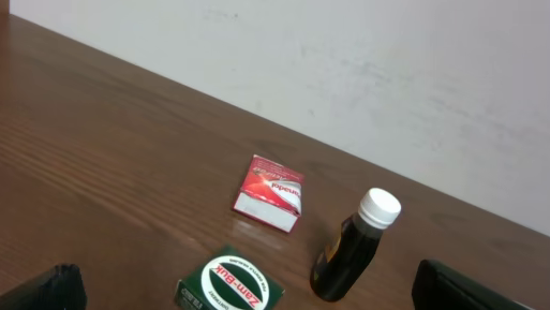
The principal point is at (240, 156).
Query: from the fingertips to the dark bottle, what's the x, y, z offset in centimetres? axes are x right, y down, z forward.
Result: 9.1, 5.2, 20.2
